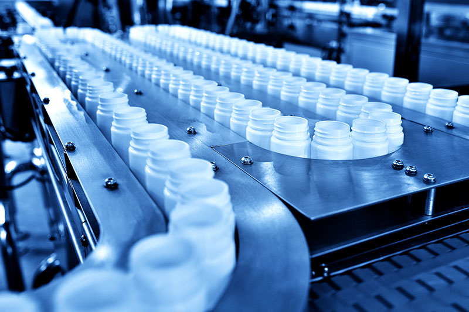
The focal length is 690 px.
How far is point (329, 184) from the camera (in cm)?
77.6
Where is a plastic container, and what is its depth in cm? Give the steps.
Pixel: (161, 165)
Endpoints: (150, 195), (173, 140)
Size in pixels = sqrt((173 - 150)^2 + (195 - 140)^2) = 60 px
Real size: about 6.5 cm
Depth = focal length * real size / size in pixels = 690 * 6.5 / 60 = 74.8 cm
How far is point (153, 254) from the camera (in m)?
0.581
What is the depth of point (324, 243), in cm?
73.6
